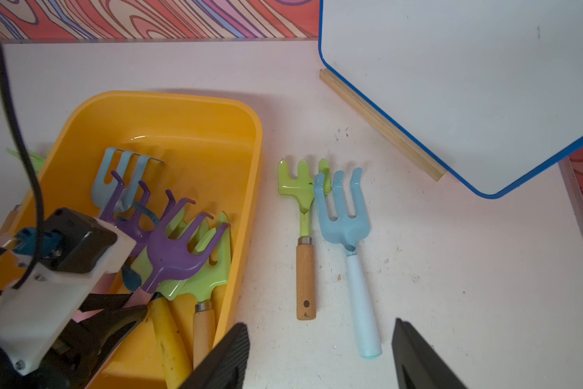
Current distance from fingertips to the smooth pale-blue handle located at (x=367, y=335)? A rough figure will do.
Answer: ~19 cm
